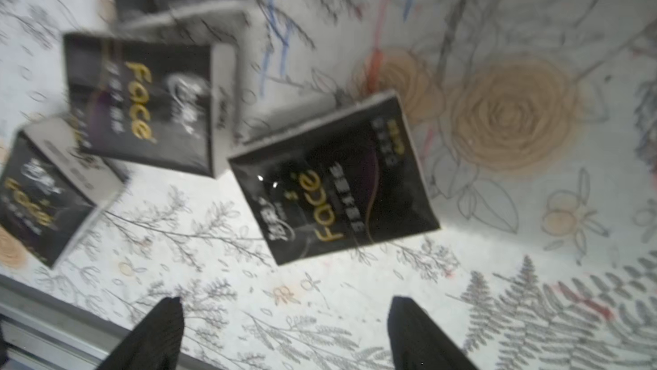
What gripper opening do I need for the black packet at (334, 176)? (in m) 0.061
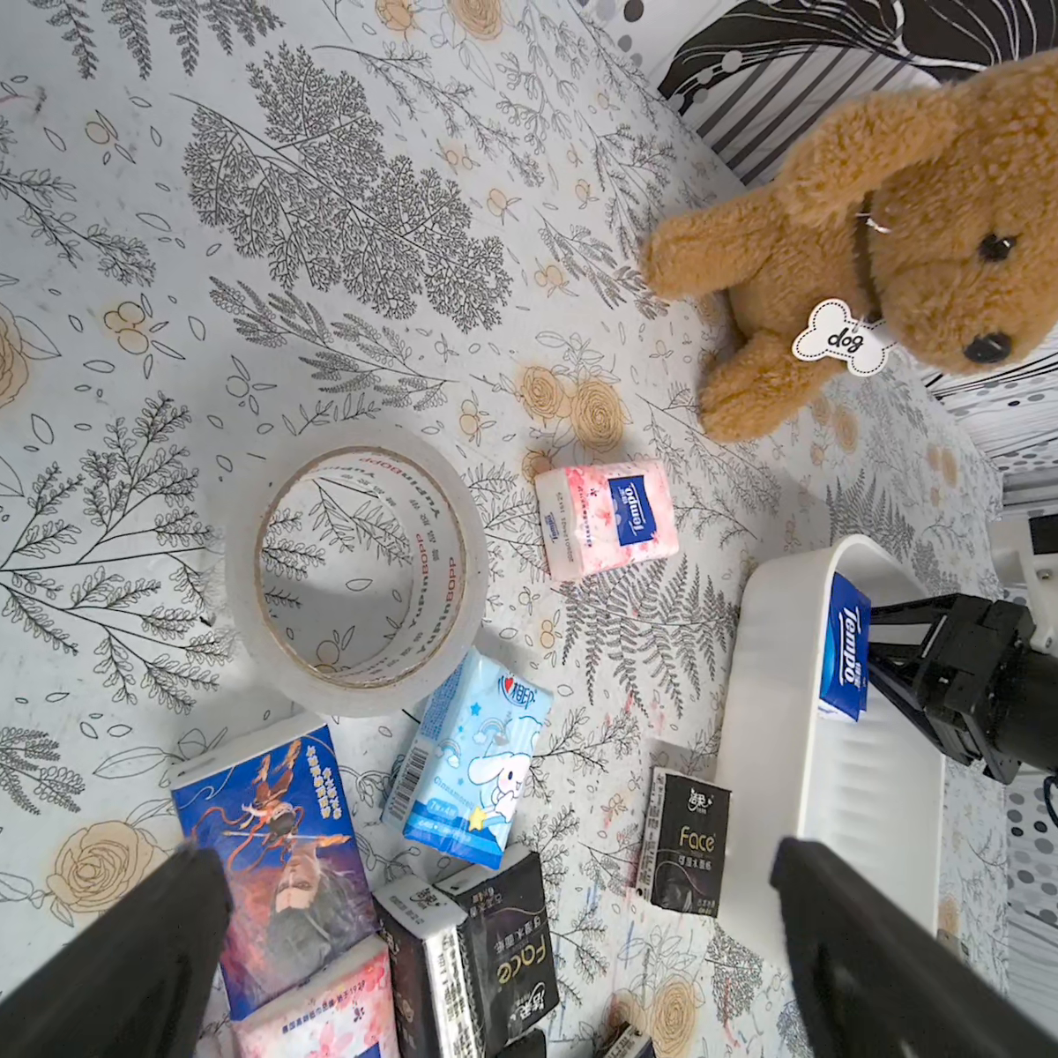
What gripper opening do I need for the tape roll at (355, 567)? (in m) 0.094
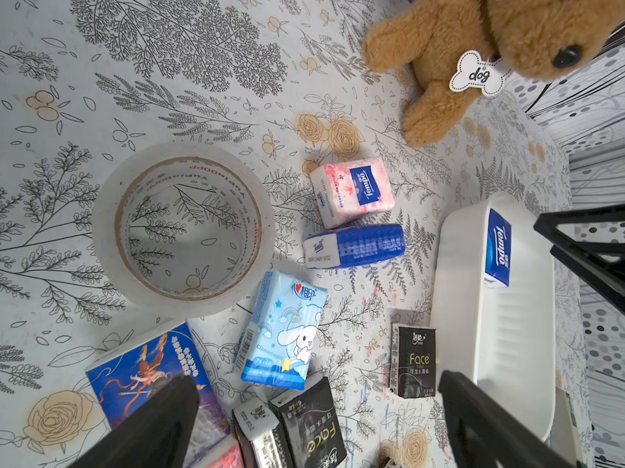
What gripper opening do I need for the pink packet at (352, 192)? (in m) 0.048
